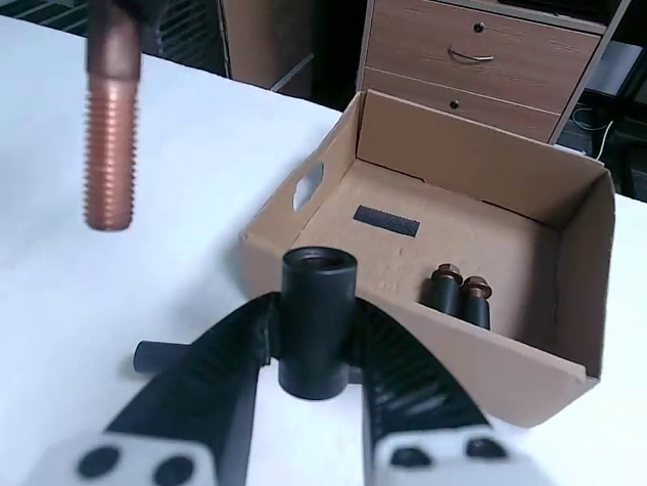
Operator: Give me the depth of the upright black sleeve located at (316,318). (in centimeters) Digits only.
Robot: 12.4
Operator: Need the closer of the surface at (528,132) and the surface at (364,144) to the camera.
Robot: surface at (364,144)
Operator: How far away does the surface at (611,74) sit from the point where this was shot? (in centimeters) Digits only.
Robot: 155.5
Operator: how far away is the surface at (618,261) from the upright black sleeve located at (316,318)
(in centimeters) Digits only.
Robot: 31.6
